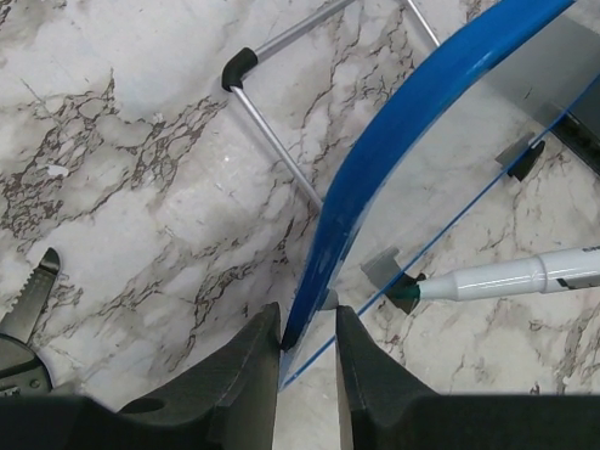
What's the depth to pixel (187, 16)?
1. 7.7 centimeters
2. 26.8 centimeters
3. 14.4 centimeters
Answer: 2
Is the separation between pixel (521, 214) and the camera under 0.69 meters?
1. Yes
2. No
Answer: 1
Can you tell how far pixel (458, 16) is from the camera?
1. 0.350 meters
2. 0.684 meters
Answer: 1
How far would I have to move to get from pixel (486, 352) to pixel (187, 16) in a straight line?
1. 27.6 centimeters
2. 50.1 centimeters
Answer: 1
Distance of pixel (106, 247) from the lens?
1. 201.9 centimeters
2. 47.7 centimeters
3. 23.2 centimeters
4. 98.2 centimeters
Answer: 3
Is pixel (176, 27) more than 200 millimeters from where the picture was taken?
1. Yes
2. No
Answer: 1
